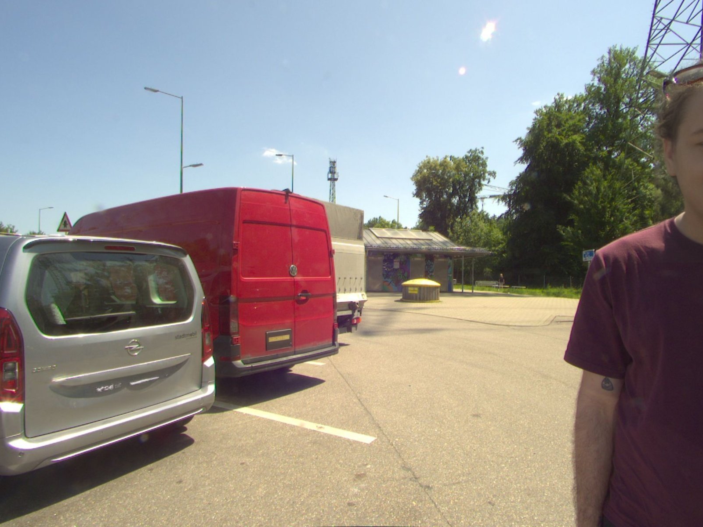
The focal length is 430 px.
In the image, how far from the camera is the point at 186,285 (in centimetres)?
387

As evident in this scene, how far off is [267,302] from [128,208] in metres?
2.93

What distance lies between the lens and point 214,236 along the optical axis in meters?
5.17

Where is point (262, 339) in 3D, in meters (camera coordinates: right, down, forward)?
(-1.06, 0.87, 5.15)

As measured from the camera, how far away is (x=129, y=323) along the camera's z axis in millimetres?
3372

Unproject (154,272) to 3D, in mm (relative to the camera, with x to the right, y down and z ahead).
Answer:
(-1647, 78, 3656)

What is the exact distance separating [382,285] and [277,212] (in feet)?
79.4

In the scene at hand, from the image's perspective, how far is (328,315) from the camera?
20.0ft

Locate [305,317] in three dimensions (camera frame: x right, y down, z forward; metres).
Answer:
(-0.61, 0.69, 5.67)

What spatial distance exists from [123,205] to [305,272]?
3148 mm

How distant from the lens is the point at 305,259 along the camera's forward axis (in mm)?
5738

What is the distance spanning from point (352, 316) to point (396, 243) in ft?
67.1

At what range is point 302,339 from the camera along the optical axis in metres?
5.62

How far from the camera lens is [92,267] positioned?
10.7 feet

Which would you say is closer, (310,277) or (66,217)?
(310,277)

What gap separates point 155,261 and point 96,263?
487 millimetres

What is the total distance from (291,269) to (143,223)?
2.31m

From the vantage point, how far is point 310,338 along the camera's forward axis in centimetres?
575

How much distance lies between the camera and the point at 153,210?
6.08 meters

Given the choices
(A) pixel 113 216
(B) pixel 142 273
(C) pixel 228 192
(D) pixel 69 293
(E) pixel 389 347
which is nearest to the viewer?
(D) pixel 69 293

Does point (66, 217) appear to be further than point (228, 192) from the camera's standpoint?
Yes

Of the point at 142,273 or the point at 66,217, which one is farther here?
the point at 66,217

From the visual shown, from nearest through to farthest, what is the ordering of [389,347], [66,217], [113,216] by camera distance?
[113,216] → [389,347] → [66,217]
